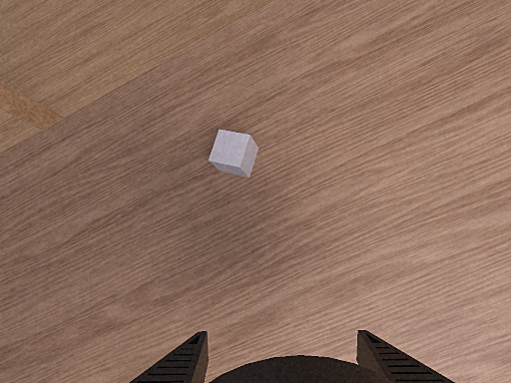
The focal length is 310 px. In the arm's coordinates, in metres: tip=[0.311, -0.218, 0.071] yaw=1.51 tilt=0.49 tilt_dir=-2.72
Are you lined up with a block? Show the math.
Block: at (234, 153)
Spot straight below the gripper: (307, 313)
Offset right in the picture: about -0.056 m
Offset up in the picture: about 0.138 m
Picture right, in the arm's axes = (cos(yaw), sin(yaw)) = (cos(1.51), sin(1.51)) = (0.061, 0.998)
Picture up, in the arm's axes = (-sin(yaw), cos(yaw)) = (-0.998, 0.061)
Move = offset right * picture right + offset up * picture up = -0.056 * (0.061, 0.998) + 0.138 * (-0.998, 0.061) = (-0.141, -0.047) m
Target = tip + move = (0.311, -0.218) + (-0.141, -0.047) = (0.170, -0.265) m
Length of the move = sqrt((-0.141)^2 + (-0.047)^2) = 0.149 m
Lined up (within 0.02 m)? 0.149 >= 0.02, so no
